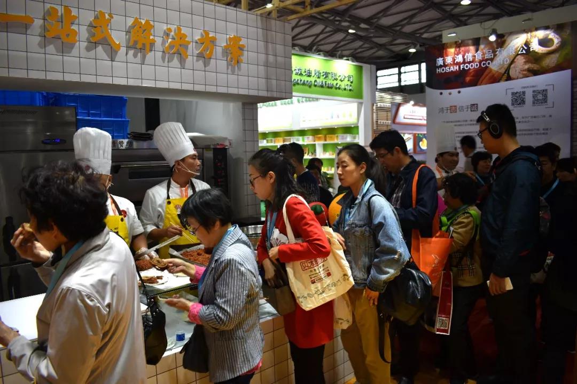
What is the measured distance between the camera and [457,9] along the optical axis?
11.1 meters

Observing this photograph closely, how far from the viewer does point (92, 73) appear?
11.2ft

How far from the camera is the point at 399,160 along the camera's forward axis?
3281 millimetres

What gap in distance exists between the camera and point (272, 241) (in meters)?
2.47

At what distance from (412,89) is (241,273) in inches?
699

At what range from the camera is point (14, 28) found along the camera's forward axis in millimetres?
3035

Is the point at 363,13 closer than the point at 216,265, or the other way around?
the point at 216,265

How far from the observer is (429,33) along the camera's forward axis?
13.3 metres

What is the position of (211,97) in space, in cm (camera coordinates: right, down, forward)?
(-82, -101, 459)

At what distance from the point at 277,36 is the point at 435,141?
286 cm

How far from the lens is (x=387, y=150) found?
3.29 m

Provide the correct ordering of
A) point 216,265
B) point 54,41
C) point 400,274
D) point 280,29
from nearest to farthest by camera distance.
1. point 216,265
2. point 400,274
3. point 54,41
4. point 280,29

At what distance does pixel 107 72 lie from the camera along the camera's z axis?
348 cm

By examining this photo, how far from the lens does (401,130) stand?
1262cm

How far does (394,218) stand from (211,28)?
2654mm

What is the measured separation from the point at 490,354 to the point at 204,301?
278cm

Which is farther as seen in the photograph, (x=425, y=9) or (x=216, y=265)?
(x=425, y=9)

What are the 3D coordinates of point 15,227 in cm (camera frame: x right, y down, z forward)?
(-239, 31, 378)

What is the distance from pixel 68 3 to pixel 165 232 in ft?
6.12

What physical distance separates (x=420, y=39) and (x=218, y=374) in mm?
13668

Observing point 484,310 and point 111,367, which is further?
point 484,310

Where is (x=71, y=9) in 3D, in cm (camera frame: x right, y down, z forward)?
(-163, -137, 325)

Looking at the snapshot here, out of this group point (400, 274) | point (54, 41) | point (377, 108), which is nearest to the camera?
point (400, 274)
